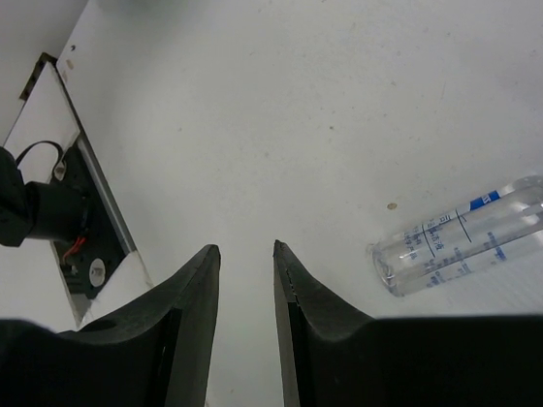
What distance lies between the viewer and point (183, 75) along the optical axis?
37.2 centimetres

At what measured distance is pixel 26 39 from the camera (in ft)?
1.82

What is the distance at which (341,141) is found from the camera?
0.849 ft

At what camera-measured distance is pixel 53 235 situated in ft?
1.33

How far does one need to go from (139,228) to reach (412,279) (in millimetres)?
273

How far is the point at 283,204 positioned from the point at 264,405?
0.14 metres

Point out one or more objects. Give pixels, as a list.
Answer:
- clear blue-capped pen [471,244]

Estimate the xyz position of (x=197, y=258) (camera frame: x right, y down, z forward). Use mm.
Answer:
(-24, 18, 123)

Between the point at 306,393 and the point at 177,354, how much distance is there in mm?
30

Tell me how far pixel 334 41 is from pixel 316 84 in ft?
0.11

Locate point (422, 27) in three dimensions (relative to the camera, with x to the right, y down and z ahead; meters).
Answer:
(0.093, -0.109, 0.238)

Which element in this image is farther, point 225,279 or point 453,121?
point 225,279

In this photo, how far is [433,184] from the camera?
0.721ft

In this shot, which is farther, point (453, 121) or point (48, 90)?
point (48, 90)

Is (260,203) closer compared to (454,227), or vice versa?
(454,227)

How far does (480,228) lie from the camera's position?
7.01 inches

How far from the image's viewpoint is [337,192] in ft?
0.83

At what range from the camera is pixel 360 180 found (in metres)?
0.25
